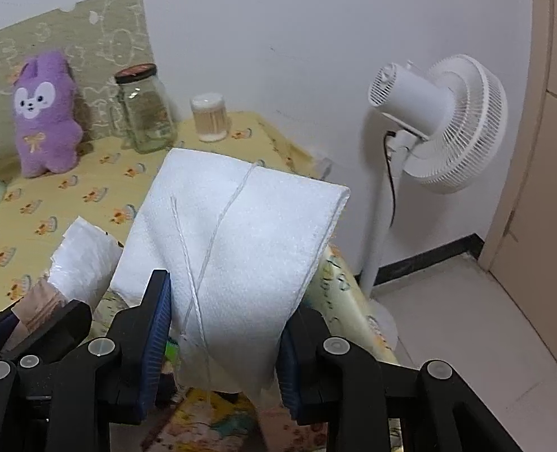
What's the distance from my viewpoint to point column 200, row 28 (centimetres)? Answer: 54.7 centimetres
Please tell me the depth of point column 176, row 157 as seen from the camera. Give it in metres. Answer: 0.128 metres
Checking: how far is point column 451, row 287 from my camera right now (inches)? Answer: 46.8 inches
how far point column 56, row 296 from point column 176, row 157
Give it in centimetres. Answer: 8.3 centimetres
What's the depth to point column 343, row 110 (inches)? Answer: 29.1 inches
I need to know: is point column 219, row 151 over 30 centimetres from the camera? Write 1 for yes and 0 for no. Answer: 1
